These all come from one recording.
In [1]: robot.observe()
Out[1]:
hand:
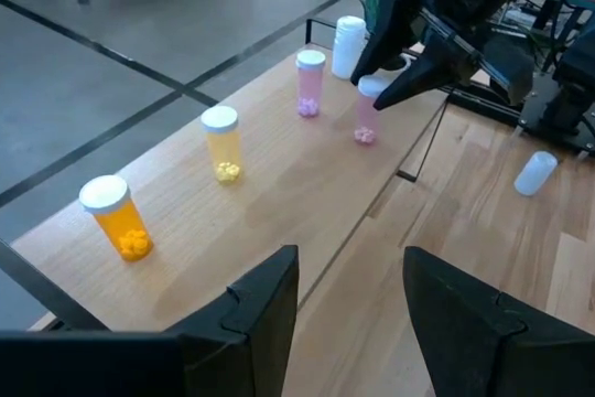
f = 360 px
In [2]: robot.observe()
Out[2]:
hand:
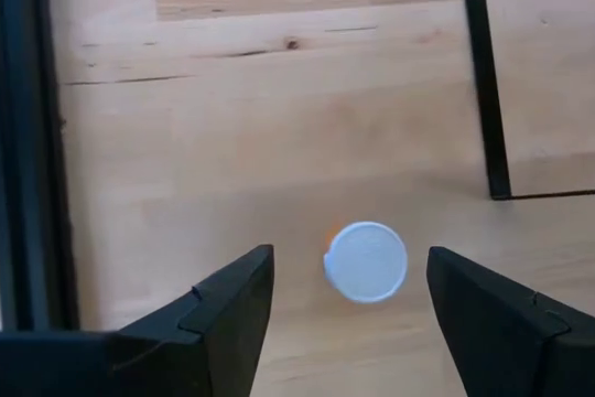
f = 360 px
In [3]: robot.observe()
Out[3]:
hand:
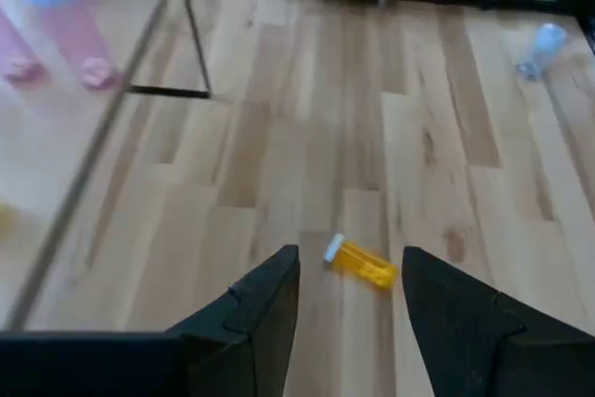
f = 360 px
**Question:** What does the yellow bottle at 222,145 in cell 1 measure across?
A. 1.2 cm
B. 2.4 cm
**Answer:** B

